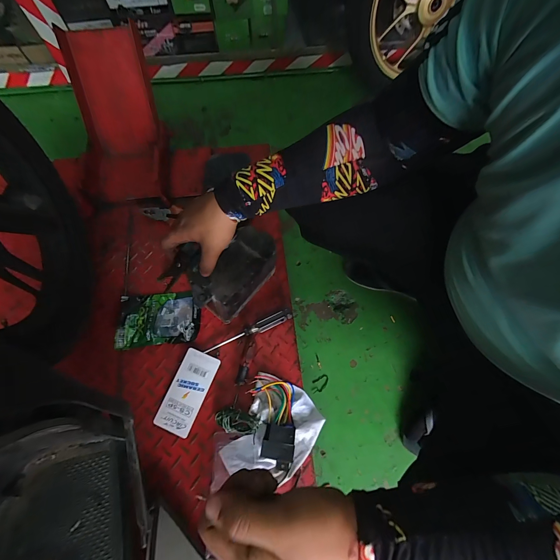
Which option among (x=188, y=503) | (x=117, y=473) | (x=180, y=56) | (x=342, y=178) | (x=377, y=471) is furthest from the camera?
(x=180, y=56)

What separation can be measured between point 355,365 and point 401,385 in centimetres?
11.7

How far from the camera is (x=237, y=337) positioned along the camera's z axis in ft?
1.82

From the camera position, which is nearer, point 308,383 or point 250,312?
point 250,312

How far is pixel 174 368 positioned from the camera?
0.54 metres

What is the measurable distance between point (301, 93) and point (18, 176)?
0.94 m

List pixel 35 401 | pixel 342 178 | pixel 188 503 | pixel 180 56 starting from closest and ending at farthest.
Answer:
pixel 35 401 < pixel 342 178 < pixel 188 503 < pixel 180 56

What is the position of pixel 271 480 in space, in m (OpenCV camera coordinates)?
(-0.008, 0.185, 0.255)

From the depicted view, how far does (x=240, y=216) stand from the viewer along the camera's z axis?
37.5 centimetres

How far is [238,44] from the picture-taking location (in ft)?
3.14

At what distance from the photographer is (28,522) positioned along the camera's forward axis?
245mm

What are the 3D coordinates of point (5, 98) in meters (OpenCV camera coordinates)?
(-0.942, -0.622, 0.949)

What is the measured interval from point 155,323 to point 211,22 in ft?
3.15

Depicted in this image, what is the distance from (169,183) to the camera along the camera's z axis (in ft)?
2.09

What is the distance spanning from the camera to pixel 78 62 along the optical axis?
1.861 ft

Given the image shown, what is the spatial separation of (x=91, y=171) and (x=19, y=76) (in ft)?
2.36

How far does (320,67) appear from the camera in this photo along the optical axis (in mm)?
1070

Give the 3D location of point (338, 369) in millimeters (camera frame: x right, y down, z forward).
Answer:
(146, 224, 688)

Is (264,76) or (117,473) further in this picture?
(264,76)

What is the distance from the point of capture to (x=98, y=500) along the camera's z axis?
0.826 feet

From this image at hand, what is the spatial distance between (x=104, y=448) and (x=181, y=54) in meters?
1.18

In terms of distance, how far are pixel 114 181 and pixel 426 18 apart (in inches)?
41.27

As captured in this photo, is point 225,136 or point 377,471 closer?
point 377,471
